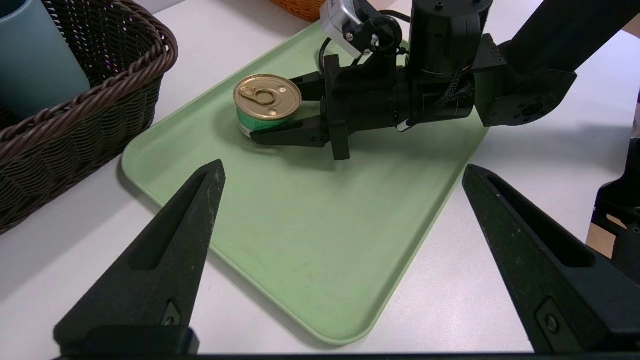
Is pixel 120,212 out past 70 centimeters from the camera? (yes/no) No.
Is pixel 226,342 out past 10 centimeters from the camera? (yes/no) Yes.
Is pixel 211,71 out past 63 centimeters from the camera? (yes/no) No.
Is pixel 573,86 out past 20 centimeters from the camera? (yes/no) Yes.
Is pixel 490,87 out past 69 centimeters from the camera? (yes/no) No.
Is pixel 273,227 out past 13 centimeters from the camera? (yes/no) Yes.
